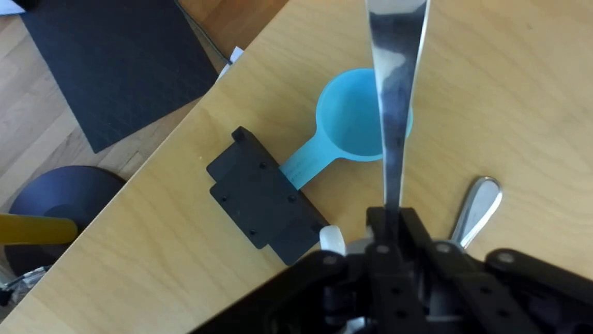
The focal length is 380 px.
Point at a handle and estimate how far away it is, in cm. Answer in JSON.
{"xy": [314, 156], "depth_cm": 27.6}
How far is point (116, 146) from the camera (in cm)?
107.1
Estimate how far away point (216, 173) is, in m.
0.29
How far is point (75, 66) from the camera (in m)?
1.08
